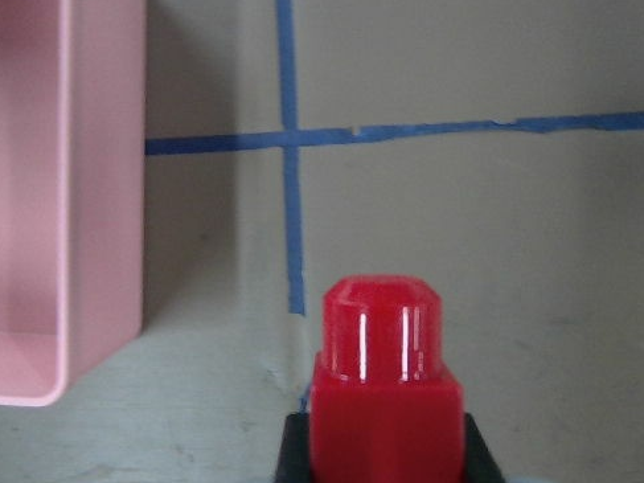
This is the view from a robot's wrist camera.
What is the distance between the camera and the spot at pixel (372,97)?
35.9 cm
Please estimate how far the spot at pixel (372,97) lies from the spot at pixel (565,216).
13.1 cm
Could you estimate how far the spot at pixel (570,240) is from the camera?
34.7 cm
Q: distance between the spot at pixel (113,221) and the spot at pixel (27,346)?
10.3 cm
How far into the scene is the spot at pixel (113,221), counting from the camera?
32.9 cm
